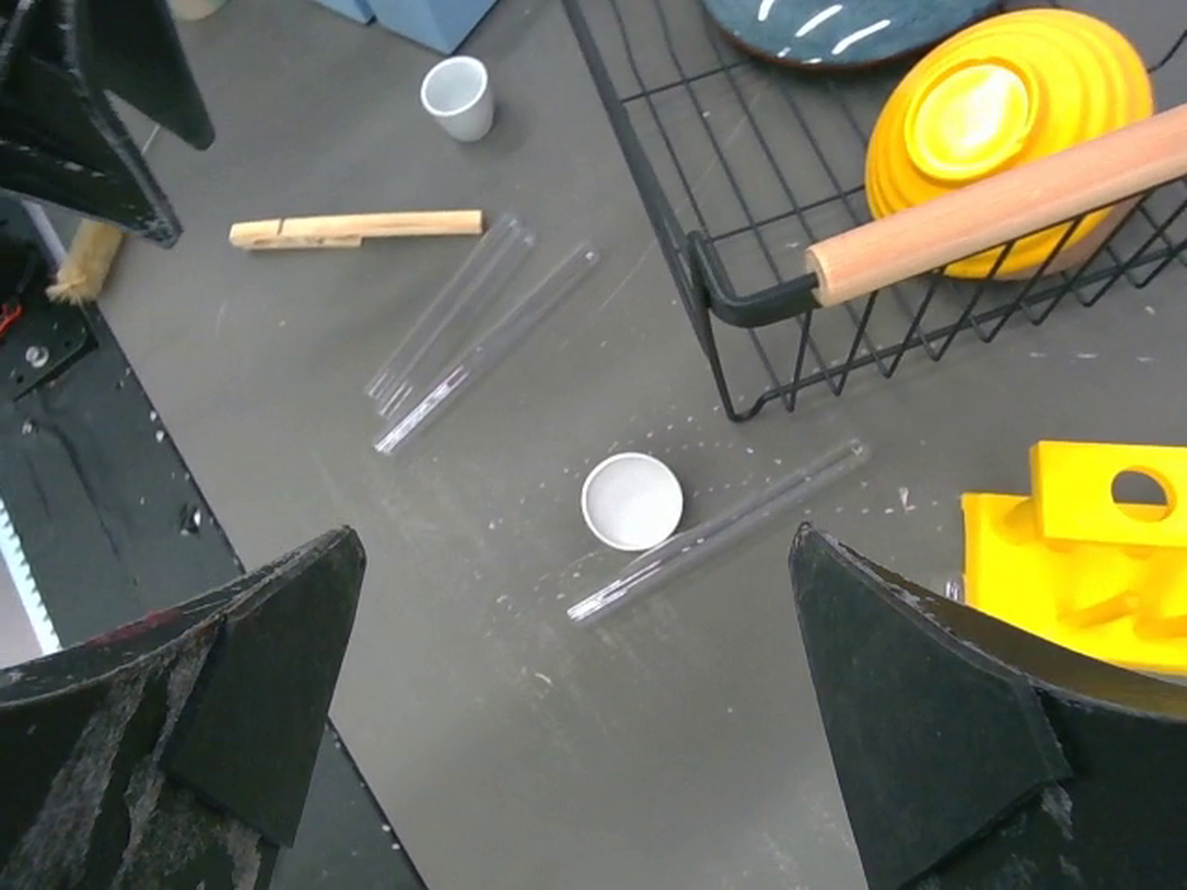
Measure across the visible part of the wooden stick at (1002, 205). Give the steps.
Real size ≈ 1.8 cm
Edges: (991, 176), (1014, 235)
Apparent size = √((1014 − 991)² + (235 − 176)²) = 63 px
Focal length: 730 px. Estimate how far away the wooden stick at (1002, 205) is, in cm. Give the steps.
Distance = focal length × real size ÷ apparent size = 730 × 1.8 ÷ 63 = 20.9 cm
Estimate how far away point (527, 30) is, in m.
0.518
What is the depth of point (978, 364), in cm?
38.5
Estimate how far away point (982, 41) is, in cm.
33.5
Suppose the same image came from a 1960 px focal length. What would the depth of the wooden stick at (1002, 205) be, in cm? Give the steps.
Distance = focal length × real size ÷ apparent size = 1960 × 1.8 ÷ 63 = 56.0 cm
